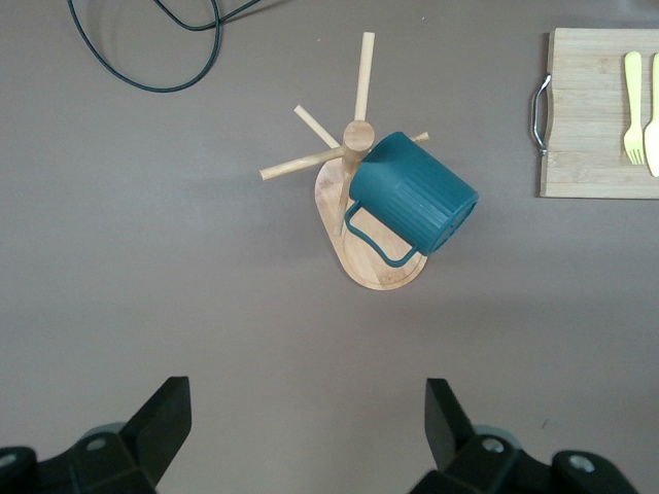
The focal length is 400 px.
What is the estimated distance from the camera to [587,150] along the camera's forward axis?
0.58 metres

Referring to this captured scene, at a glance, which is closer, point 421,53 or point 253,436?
point 421,53

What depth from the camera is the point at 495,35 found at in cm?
58.1

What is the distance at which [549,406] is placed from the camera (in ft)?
2.06

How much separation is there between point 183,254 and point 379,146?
0.38 meters

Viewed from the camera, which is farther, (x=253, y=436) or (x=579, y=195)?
(x=253, y=436)

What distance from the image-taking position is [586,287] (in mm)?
611

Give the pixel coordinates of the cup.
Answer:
[417,202]

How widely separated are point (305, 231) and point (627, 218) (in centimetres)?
49.1

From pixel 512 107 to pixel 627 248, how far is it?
0.918 ft

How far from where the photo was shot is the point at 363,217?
595mm

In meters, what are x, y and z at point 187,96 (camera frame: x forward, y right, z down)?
(0.591, -0.215, -0.231)

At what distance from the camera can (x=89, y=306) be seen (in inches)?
24.24

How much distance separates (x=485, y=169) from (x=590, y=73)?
0.20 metres

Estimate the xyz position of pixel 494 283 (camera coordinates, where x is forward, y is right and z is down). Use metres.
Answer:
(0.611, 0.249, 0.049)

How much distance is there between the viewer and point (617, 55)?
0.56 metres

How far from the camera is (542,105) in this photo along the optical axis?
0.58m
